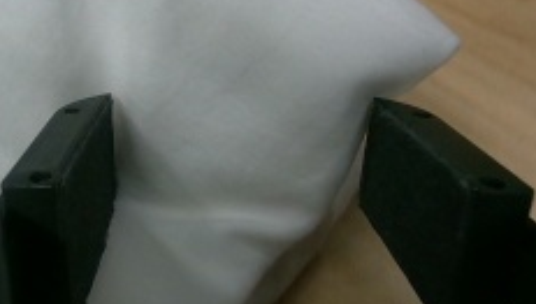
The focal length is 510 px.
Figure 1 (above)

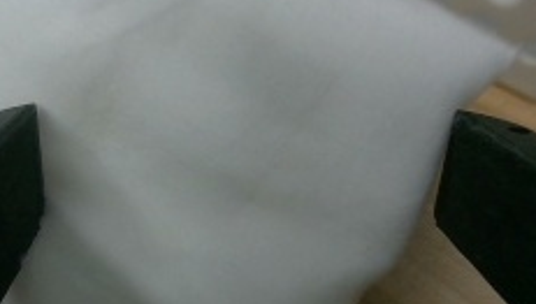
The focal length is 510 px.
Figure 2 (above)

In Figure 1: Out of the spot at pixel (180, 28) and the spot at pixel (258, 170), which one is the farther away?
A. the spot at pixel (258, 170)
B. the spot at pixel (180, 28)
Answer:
B. the spot at pixel (180, 28)
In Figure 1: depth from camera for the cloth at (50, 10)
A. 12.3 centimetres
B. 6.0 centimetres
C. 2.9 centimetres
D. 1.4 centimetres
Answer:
A. 12.3 centimetres
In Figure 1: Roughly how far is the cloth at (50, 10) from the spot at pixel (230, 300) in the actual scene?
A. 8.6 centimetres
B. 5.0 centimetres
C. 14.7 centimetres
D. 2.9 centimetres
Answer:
A. 8.6 centimetres
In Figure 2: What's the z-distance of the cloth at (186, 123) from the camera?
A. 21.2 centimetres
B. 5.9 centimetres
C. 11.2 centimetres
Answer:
C. 11.2 centimetres
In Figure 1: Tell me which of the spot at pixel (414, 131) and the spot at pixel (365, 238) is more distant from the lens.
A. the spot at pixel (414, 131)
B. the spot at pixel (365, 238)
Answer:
B. the spot at pixel (365, 238)
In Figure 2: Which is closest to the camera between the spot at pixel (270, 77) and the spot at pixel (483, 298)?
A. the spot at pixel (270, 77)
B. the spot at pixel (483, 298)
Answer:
A. the spot at pixel (270, 77)
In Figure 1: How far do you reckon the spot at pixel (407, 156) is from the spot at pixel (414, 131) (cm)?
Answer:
0.4 centimetres
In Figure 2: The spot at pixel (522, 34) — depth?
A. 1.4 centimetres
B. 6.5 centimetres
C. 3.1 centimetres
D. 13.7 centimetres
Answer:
D. 13.7 centimetres
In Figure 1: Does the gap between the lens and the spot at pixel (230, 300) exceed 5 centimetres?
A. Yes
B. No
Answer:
A. Yes
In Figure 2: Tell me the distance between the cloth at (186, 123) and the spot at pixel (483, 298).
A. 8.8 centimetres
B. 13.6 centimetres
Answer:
A. 8.8 centimetres
